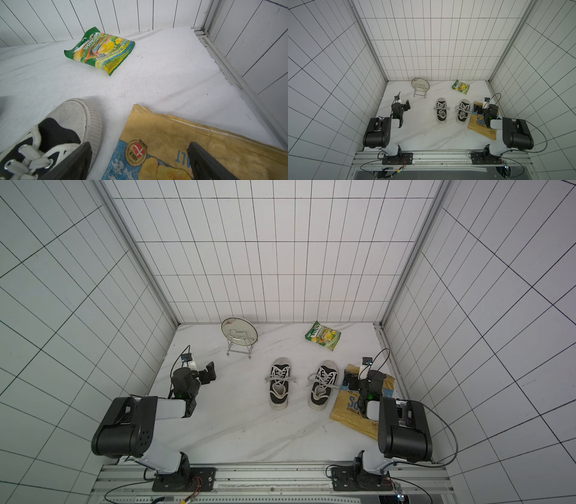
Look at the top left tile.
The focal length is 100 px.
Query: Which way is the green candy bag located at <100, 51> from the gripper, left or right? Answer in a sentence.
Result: With respect to the fingers, the green candy bag located at <100, 51> is located on the left.
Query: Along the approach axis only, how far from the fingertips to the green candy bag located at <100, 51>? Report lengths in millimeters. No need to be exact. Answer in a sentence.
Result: Along the gripper's pointing direction, the green candy bag located at <100, 51> lies ahead of the fingertips by 220 millimeters.
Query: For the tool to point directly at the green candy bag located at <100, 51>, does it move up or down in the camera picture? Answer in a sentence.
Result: In this camera frame, the fingers aim at the green candy bag located at <100, 51> once they move up.
